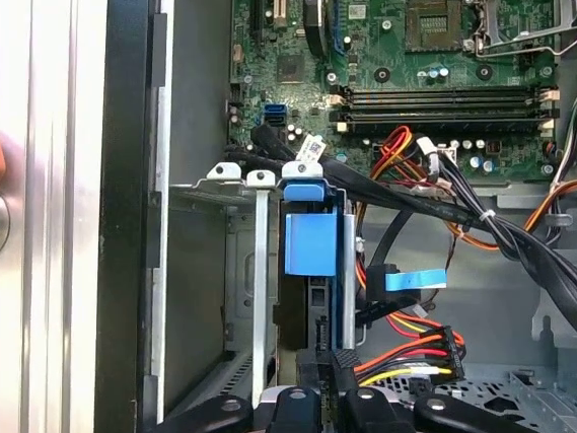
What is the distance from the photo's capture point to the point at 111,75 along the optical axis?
0.17 meters

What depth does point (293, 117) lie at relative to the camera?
0.31 meters

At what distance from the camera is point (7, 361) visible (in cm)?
36.8

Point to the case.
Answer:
(129,219)

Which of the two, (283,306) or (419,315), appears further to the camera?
(419,315)

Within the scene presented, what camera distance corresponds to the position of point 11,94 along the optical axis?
375 millimetres

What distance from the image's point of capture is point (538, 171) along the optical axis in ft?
0.94

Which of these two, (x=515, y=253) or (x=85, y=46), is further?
(x=85, y=46)

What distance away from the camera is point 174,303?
0.23 metres

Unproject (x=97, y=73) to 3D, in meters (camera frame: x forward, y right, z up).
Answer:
(0.363, -0.172, 0.129)

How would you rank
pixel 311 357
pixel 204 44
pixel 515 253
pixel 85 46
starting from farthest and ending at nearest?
pixel 85 46 → pixel 204 44 → pixel 515 253 → pixel 311 357

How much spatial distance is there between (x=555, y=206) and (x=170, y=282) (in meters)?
0.25

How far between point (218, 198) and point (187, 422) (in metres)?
0.18

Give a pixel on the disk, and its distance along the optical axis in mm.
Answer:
[311,243], 169 mm

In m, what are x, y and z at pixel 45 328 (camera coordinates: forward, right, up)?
(0.364, -0.218, -0.100)

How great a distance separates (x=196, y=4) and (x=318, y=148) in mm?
117

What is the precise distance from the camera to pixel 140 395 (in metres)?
0.16

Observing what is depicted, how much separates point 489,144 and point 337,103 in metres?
0.11

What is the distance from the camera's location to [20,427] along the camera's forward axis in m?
0.36
